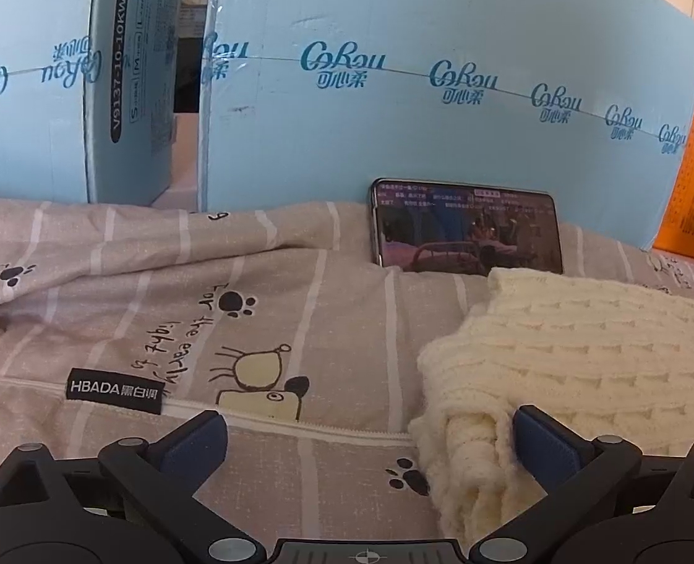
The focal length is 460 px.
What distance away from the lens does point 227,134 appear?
27.1 cm

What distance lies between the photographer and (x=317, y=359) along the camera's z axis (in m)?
0.214

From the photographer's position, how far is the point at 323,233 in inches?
10.82

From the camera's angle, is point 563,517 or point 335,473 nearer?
point 563,517

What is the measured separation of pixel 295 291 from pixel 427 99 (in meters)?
0.158

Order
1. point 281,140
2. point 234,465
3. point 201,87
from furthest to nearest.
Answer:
point 281,140 → point 201,87 → point 234,465

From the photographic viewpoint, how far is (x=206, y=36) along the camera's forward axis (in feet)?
0.786

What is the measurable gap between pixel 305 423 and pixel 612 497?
129mm

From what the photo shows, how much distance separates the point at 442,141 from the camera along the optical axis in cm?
31.1

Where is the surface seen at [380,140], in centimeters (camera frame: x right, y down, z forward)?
(2.2, -9.5, 29.9)

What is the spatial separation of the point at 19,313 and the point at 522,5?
37.4 centimetres

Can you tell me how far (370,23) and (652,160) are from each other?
1.029 ft

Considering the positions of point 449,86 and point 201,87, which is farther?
point 449,86

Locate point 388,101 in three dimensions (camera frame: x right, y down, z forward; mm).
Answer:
(26, -120, 288)

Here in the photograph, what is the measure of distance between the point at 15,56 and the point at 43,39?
27 mm

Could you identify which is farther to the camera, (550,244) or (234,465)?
(550,244)

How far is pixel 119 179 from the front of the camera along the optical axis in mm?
317

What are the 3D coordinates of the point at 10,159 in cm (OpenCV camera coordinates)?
(-24.4, -9.1, 26.1)

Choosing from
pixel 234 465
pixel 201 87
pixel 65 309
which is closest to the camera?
pixel 234 465

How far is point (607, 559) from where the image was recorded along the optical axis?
48 mm

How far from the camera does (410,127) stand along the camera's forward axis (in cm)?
30.0

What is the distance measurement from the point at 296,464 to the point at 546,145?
30.6 cm

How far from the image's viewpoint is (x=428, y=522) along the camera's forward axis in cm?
14.0
